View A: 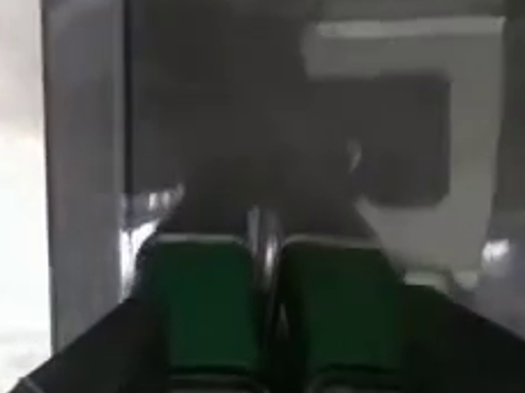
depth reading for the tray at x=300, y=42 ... 20 centimeters
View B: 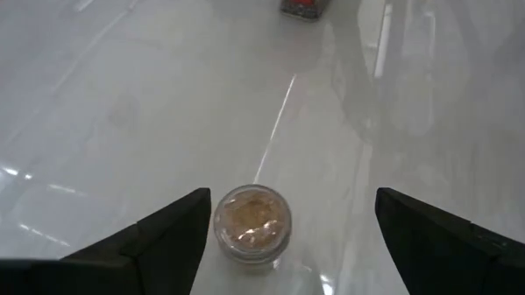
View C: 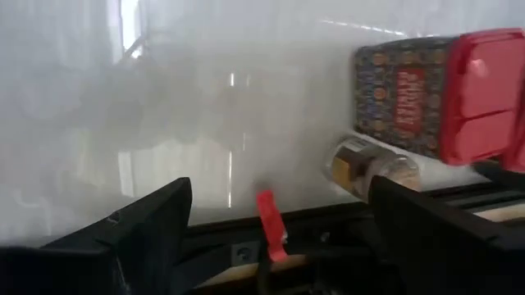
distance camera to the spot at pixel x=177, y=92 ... 16 centimeters
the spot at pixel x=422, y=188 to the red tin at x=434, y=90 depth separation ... 11 centimeters
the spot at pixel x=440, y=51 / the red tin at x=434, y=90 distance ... 2 centimeters
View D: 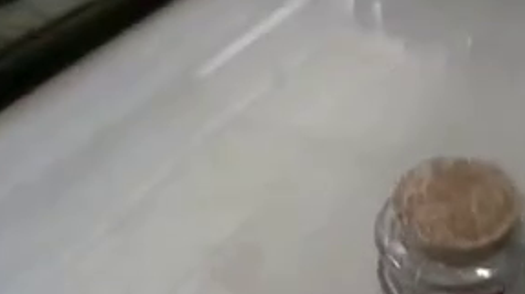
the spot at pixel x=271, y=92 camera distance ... 31 centimeters
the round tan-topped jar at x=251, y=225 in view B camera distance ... 14 centimeters
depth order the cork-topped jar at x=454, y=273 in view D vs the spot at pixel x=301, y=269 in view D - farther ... the spot at pixel x=301, y=269 in view D
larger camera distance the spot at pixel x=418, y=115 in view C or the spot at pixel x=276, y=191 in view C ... the spot at pixel x=276, y=191 in view C
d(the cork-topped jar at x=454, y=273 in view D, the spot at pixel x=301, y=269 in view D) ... 9 centimeters
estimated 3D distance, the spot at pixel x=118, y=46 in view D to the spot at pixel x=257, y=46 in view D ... 8 centimeters
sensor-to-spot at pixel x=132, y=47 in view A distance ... 20 centimeters
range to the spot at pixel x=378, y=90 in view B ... 25 centimeters
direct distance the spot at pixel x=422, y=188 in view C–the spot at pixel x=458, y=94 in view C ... 15 centimeters
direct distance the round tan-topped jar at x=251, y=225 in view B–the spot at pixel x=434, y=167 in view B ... 16 centimeters
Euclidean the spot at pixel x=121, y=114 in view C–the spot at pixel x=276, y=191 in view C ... 12 centimeters
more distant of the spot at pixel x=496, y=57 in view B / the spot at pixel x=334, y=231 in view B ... the spot at pixel x=496, y=57 in view B
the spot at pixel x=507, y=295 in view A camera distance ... 22 centimeters
